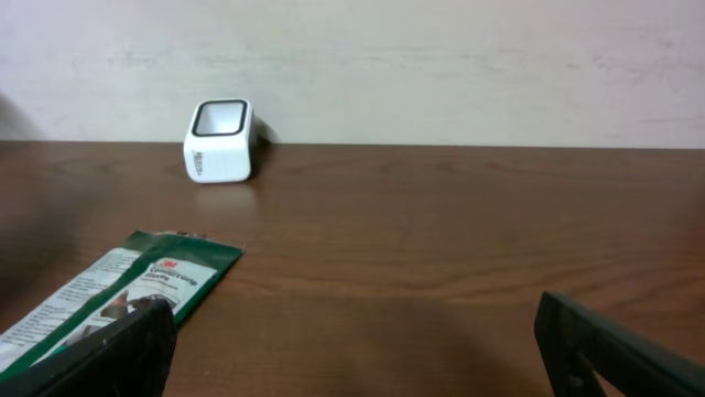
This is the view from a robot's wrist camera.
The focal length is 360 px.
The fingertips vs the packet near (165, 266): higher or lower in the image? lower
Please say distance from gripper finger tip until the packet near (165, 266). roughly 11.5 inches
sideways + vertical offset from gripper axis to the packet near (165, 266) left 6.7 inches, down 4.9 inches
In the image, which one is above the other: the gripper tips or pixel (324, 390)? the gripper tips
